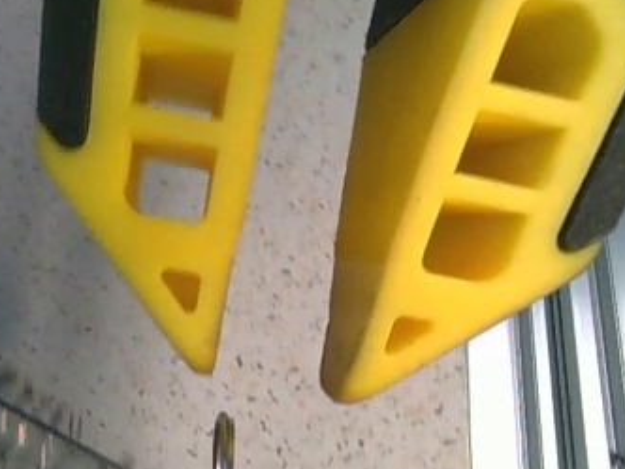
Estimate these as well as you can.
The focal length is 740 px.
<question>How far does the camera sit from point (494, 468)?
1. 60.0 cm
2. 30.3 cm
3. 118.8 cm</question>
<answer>2</answer>
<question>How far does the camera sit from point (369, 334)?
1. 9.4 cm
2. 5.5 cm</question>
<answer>1</answer>
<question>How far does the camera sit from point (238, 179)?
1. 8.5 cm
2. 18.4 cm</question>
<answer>1</answer>
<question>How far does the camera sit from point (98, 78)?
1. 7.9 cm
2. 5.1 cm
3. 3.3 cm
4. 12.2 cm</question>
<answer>1</answer>
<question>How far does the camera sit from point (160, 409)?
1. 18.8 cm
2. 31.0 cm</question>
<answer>2</answer>
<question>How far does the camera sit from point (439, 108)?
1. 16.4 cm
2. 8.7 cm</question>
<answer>2</answer>
